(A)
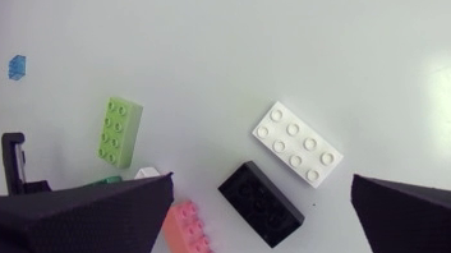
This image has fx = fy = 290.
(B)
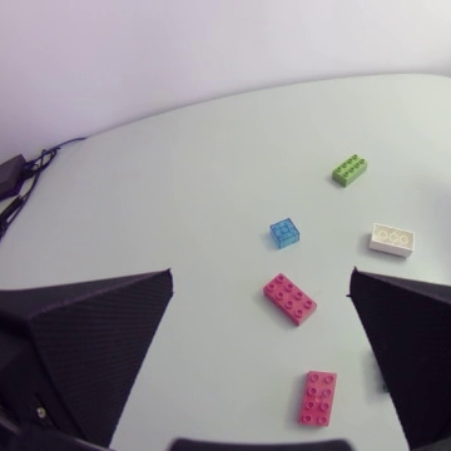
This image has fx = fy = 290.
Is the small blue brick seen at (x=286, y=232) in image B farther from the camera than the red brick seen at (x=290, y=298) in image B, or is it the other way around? Probably the small blue brick.
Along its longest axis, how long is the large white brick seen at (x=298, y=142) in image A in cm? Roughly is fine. I'd put the large white brick seen at (x=298, y=142) in image A at 6 cm.
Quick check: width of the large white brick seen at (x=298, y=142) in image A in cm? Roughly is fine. Probably around 3 cm.
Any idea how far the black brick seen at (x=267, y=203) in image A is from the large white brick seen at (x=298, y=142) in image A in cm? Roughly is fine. It's about 5 cm.
